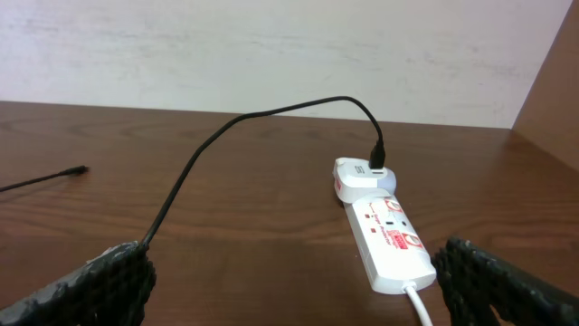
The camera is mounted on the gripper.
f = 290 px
Which of pixel (429, 198) and pixel (65, 43) is at the greater distance from the camera? Reply in plain English.
=> Pixel (65, 43) is the farther one.
Is pixel (189, 169) at less than 100 cm from the camera? Yes or no?
=> Yes
I'd like the distance from the camera to pixel (14, 122). (in centimetres) Reply in plain English.
=> It's 53 cm away.
Is it the case that pixel (17, 87) lies farther from the camera than pixel (355, 270)? Yes or no?
=> Yes
How far is pixel (14, 122) located from pixel (65, 43), in centimetres? Reply in plain English.
=> Best guess: 18 cm.
Compute the norm of the vector from pixel (355, 270) to pixel (429, 198). (in centimetres) Reply in plain English.
=> Just about 17 cm.
Distance of pixel (441, 135) from the lens, in centimetres? Reply in plain English.
=> Around 56 cm.
